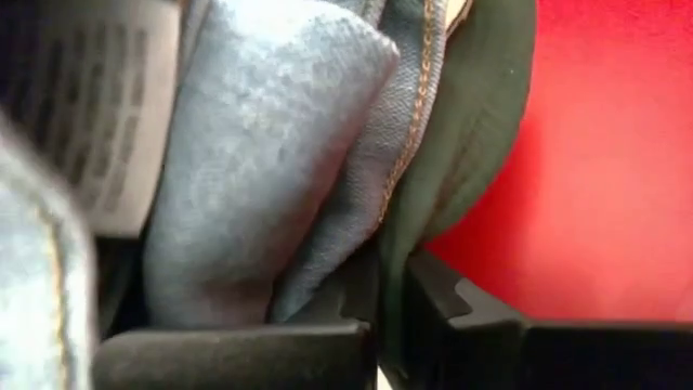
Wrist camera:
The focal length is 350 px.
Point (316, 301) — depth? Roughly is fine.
7 cm.
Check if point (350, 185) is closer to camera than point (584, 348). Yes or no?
No.
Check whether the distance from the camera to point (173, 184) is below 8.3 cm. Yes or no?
Yes.
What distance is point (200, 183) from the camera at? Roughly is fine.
6 cm.
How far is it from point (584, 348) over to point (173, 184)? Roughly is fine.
7 cm.
